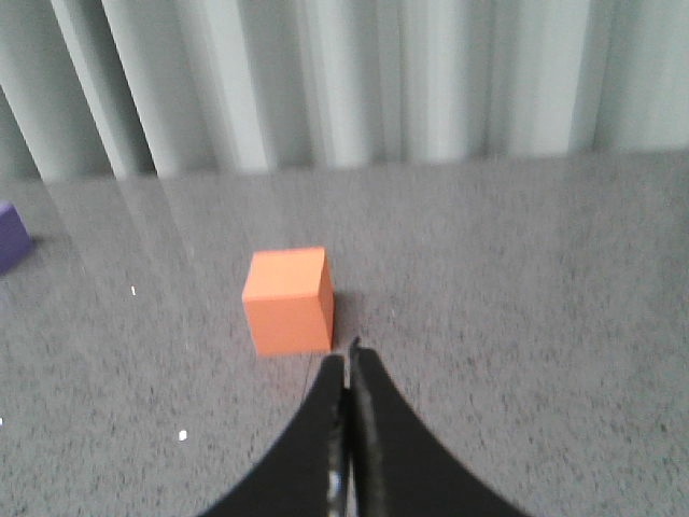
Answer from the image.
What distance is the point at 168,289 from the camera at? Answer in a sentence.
It's about 0.519 m away.

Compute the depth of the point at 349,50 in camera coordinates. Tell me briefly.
Approximately 0.623 m.

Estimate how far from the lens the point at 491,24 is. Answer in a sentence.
That's 0.613 m.

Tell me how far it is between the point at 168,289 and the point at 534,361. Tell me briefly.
Best guess: 0.338 m.

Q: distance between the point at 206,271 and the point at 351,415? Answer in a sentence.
That's roughly 0.465 m.

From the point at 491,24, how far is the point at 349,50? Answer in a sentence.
I'd say 0.165 m.

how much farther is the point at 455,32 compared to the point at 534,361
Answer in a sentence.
The gap is 0.208 m.

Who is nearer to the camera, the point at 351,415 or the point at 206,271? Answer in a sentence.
That's the point at 351,415.

